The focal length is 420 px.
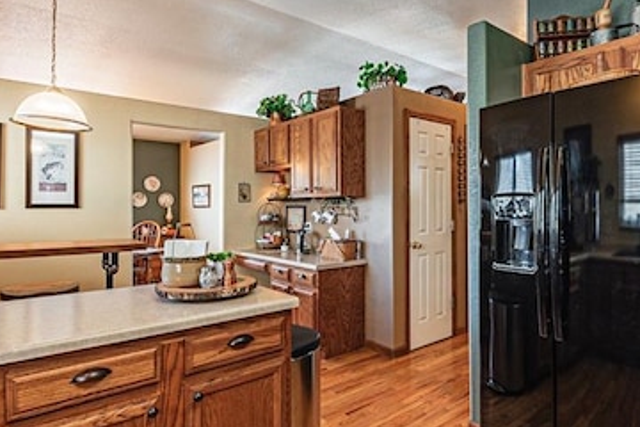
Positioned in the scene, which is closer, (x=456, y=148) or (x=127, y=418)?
(x=127, y=418)

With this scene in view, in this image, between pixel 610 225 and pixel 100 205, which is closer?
pixel 610 225

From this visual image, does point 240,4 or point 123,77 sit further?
point 123,77

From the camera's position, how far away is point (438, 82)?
546cm

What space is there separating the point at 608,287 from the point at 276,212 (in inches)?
171

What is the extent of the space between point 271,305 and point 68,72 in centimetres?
431

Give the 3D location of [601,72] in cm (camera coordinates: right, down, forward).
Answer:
(156, -78, 218)

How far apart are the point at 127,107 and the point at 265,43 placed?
1.94 metres

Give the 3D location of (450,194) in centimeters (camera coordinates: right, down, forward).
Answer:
(137, -21, 427)

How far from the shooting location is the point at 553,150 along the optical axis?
189 cm

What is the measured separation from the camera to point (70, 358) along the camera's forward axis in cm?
136

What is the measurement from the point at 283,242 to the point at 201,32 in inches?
101

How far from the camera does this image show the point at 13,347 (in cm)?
128

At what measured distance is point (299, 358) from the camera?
1920 mm

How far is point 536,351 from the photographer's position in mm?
2026

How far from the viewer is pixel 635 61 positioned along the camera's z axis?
211 cm

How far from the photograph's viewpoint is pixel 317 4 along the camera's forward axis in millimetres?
2946

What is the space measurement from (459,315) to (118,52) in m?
4.52

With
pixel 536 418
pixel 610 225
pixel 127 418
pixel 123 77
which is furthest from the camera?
pixel 123 77

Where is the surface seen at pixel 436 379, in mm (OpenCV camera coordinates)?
(918, 1276, 3281)

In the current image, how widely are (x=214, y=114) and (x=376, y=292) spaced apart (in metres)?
3.33

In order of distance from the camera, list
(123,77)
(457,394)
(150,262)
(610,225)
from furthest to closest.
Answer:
(150,262) → (123,77) → (457,394) → (610,225)

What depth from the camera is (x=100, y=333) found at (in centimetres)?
140
